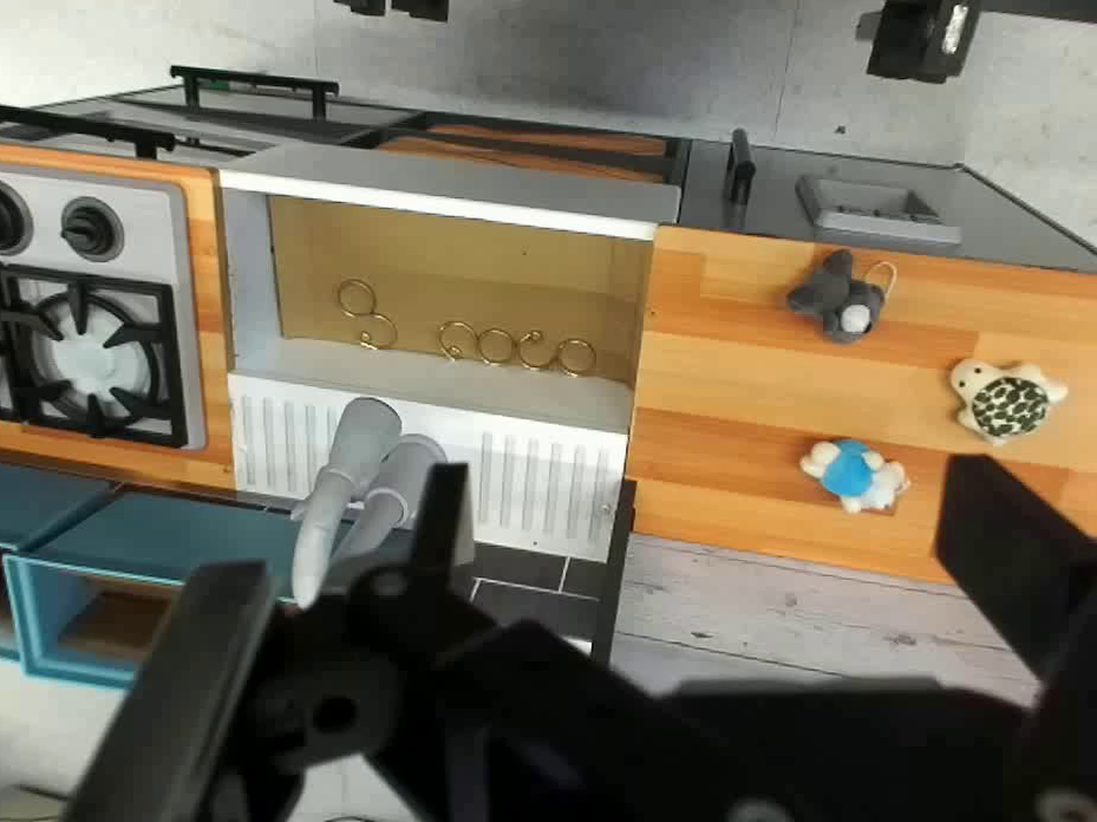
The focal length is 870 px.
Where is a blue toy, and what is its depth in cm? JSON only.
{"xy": [848, 470], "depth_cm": 62.2}
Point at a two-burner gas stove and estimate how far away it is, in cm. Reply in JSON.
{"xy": [164, 213], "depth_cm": 66.2}
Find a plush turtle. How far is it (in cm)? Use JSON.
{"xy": [1006, 400], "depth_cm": 58.4}
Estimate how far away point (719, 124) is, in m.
1.153
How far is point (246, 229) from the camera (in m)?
0.725
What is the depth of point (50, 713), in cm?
156.0
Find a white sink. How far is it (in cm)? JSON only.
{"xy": [450, 189], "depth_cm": 67.7}
